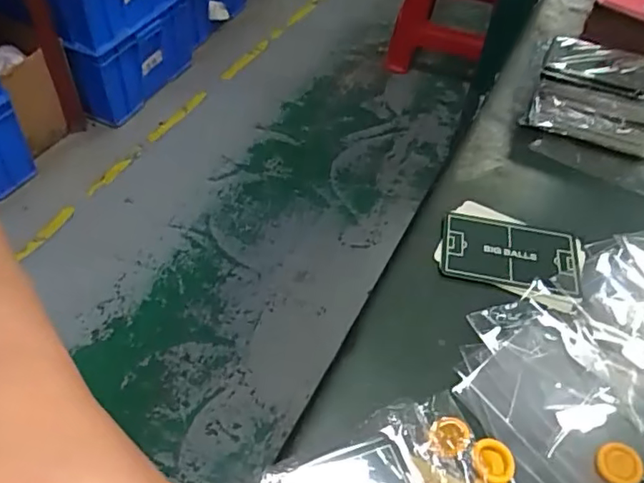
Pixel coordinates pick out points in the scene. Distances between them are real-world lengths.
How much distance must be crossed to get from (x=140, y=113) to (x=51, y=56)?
0.274m

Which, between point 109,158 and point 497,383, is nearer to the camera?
point 497,383

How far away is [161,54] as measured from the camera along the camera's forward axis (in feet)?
5.356

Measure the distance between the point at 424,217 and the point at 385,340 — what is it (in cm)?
10.5

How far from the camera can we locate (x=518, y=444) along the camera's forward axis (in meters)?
0.274

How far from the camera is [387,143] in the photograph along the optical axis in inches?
65.76

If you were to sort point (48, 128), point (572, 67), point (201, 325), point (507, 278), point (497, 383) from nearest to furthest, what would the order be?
point (497, 383) < point (507, 278) < point (572, 67) < point (201, 325) < point (48, 128)

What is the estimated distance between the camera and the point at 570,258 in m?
0.353

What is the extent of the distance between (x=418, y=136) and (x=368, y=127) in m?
0.160

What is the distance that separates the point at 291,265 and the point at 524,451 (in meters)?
1.029

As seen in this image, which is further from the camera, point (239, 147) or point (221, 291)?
point (239, 147)

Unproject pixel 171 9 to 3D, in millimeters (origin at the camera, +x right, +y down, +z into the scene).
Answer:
(-439, -672, 1644)

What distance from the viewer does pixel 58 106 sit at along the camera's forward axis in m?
1.511

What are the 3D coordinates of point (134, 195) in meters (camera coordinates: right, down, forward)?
(-0.490, -0.120, 1.460)

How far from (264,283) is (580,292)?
970 millimetres

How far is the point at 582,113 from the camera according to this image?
42.0 cm

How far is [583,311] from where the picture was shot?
323 millimetres

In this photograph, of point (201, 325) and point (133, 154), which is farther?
point (133, 154)

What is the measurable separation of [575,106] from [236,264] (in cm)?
95.4

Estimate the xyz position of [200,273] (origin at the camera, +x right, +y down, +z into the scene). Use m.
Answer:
(-0.275, 0.072, 1.259)

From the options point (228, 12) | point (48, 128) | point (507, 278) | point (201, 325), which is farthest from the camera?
point (228, 12)

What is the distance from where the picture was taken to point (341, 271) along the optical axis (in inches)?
51.61

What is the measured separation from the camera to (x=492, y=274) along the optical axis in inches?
13.50
